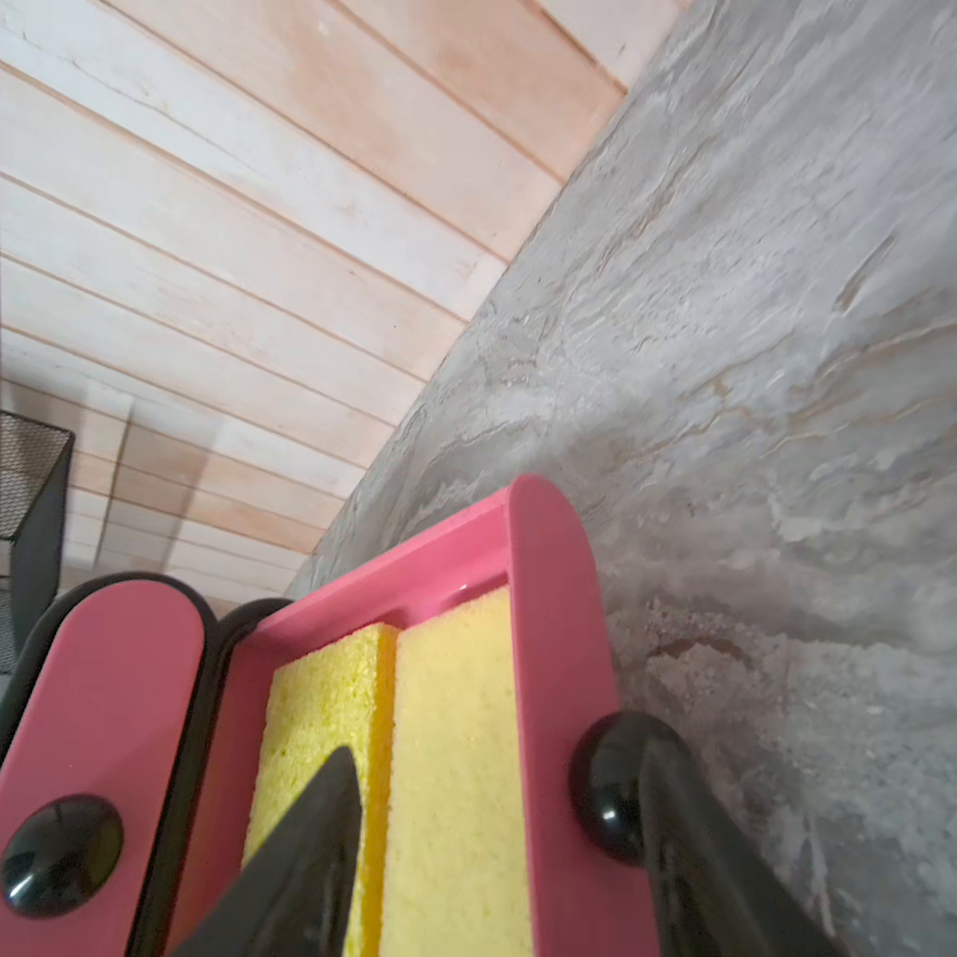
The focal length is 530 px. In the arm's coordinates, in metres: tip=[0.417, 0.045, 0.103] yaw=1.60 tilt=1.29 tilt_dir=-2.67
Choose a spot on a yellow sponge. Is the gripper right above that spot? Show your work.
Yellow sponge: pixel (332, 692)
Where the gripper would land: (806, 802)
Gap right in the picture ≈ -0.129 m
Gap up in the picture ≈ 0.038 m
Picture right, in the arm's axes = (cos(yaw), sin(yaw)) = (cos(1.60), sin(1.60)) = (-0.029, 1.000)
Picture up, in the arm's axes = (-sin(yaw), cos(yaw)) = (-1.000, -0.029)
Move = gap right × picture right + gap up × picture up = -0.129 × (-0.029, 1.000) + 0.038 × (-1.000, -0.029) = (-0.034, -0.130) m
Goal = tip + move = (0.417, 0.045) + (-0.034, -0.130) = (0.383, -0.085) m
Length of the move = √((-0.034)² + (-0.130)²) = 0.134 m
Lined up (within 0.02 m)? 0.134 ≥ 0.02, so no
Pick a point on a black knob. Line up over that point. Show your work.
Black knob: pixel (67, 842)
Where the gripper would land: (806, 802)
Gap right in the picture ≈ -0.155 m
Gap up in the picture ≈ -0.008 m
Picture right, in the arm's axes = (cos(yaw), sin(yaw)) = (cos(1.60), sin(1.60)) = (-0.029, 1.000)
Picture up, in the arm's axes = (-sin(yaw), cos(yaw)) = (-1.000, -0.029)
Move = gap right × picture right + gap up × picture up = -0.155 × (-0.029, 1.000) + (-0.008) × (-1.000, -0.029) = (0.012, -0.155) m
Goal = tip + move = (0.417, 0.045) + (0.012, -0.155) = (0.429, -0.110) m
Length of the move = √(0.012² + (-0.155)²) = 0.155 m
Lined up before the move (within 0.02 m)? 0.155 ≥ 0.02, so no
